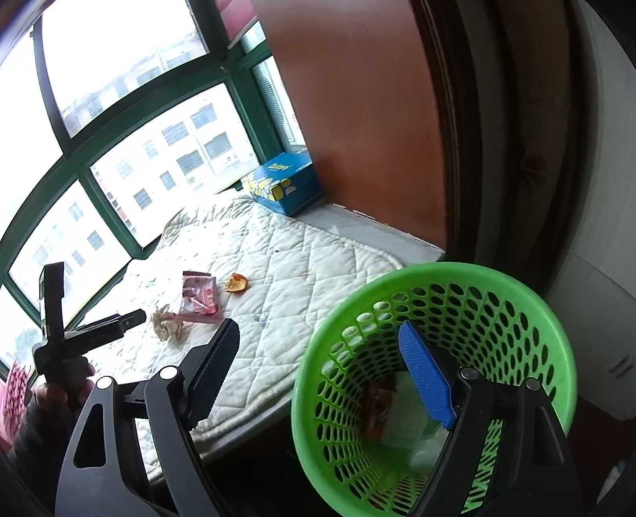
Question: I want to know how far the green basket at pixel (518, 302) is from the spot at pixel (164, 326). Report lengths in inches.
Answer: 20.3

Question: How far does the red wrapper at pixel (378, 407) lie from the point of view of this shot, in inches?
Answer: 12.2

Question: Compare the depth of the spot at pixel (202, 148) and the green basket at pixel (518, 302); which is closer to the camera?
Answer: green basket at pixel (518, 302)

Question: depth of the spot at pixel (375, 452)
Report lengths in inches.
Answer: 11.0

